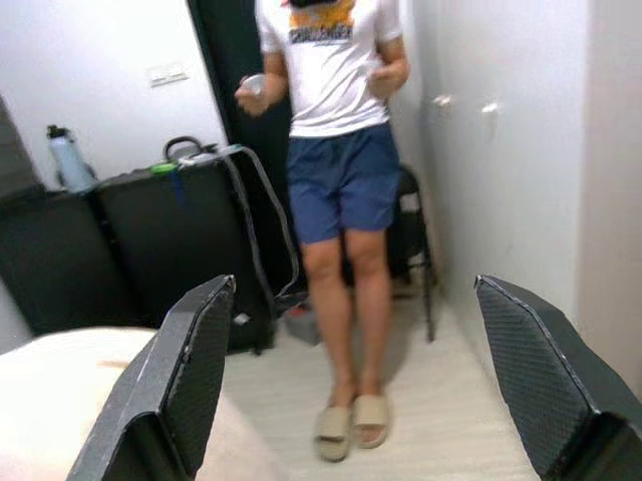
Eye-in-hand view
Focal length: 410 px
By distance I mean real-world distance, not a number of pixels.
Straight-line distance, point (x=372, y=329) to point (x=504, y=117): 29.6 in.
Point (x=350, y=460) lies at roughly 44.7 in from the camera.
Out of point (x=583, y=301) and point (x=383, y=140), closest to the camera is point (x=583, y=301).
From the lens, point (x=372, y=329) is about 50.7 in away.
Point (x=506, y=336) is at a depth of 3.8 in.
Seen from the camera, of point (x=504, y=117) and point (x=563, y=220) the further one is point (x=504, y=117).
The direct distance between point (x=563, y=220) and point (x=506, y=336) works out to 25.3 in.
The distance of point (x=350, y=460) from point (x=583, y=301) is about 30.9 in.
